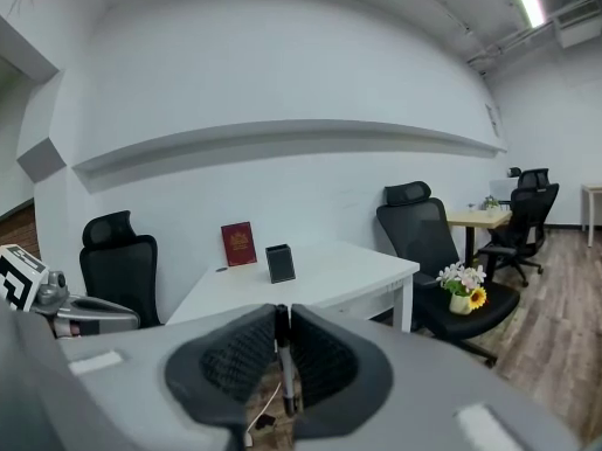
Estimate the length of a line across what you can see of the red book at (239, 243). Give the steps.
Actual span: about 15.8 cm
Opposite edges: (223, 247), (252, 241)
Apparent span = sqrt((252 - 223)^2 + (247 - 241)^2) = 30 px
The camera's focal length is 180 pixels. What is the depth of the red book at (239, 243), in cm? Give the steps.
Depth = focal length * actual span / apparent span = 180 * 15.8 / 30 = 94.8 cm
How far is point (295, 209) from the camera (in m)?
1.05
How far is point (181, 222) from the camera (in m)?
0.91
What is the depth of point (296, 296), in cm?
48.6
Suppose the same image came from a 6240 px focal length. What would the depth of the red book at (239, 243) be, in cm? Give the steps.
Depth = focal length * actual span / apparent span = 6240 * 15.8 / 30 = 3286.4 cm
